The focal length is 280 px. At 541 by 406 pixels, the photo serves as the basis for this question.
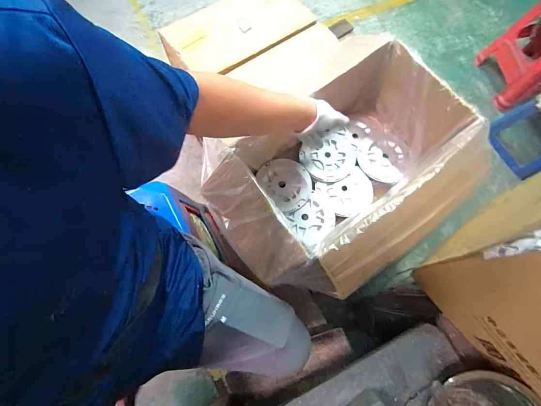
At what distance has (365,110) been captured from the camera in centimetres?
75.7

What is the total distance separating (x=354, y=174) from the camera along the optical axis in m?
0.70

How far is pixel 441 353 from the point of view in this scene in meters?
0.53

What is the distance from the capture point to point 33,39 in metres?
0.14

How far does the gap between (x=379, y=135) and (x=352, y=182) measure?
15.9 centimetres

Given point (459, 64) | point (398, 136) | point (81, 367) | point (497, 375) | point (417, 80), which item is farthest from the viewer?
point (459, 64)

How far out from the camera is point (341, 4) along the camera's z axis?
5.335 ft

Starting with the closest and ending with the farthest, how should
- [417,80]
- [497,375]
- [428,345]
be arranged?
[497,375]
[428,345]
[417,80]

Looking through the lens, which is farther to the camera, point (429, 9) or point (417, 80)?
point (429, 9)

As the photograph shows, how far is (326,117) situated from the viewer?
512 mm

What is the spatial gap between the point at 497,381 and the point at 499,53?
1640 millimetres

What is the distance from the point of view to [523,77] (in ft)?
4.31

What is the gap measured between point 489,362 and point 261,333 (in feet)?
1.38

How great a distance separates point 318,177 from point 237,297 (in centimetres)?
35.5

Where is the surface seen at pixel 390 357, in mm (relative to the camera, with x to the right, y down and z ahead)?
(221, 284, 523)

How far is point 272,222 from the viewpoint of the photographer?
0.50 metres

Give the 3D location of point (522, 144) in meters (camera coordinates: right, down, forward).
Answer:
(1.151, -0.267, 1.298)

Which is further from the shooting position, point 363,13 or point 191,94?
point 363,13

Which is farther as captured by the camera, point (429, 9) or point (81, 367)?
point (429, 9)

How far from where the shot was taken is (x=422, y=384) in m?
0.51

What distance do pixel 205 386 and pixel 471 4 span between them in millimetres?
2326

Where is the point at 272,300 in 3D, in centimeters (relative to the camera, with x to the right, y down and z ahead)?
(0.3, 17.7, 51.9)

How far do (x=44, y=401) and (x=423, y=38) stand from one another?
1.97 m
